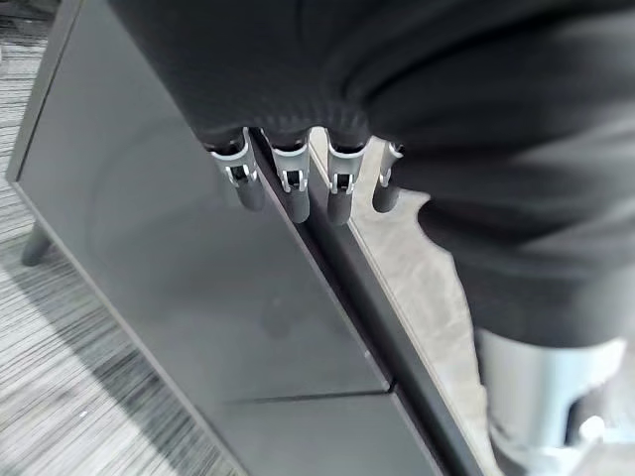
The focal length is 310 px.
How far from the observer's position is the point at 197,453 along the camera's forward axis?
700 millimetres

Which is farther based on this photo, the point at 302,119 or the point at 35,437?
the point at 35,437

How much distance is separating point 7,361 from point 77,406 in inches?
5.35

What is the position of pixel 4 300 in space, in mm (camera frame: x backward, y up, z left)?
(-523, -75, 545)

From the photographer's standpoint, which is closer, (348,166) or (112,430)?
(348,166)

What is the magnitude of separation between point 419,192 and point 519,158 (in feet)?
0.07

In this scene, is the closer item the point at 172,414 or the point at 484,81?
the point at 484,81

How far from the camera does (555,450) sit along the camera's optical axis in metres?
0.07

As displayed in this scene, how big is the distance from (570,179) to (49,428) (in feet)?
2.47

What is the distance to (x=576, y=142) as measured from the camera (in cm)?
4.1

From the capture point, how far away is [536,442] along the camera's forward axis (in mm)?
70

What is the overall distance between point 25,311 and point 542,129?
0.76 metres

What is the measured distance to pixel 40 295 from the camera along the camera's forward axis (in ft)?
1.85

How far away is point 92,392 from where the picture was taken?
583mm

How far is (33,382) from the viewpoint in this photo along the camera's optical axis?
1.709 ft

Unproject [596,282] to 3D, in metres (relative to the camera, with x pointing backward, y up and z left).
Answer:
(-0.045, -0.004, -0.039)

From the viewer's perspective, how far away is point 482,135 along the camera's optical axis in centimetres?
4.9
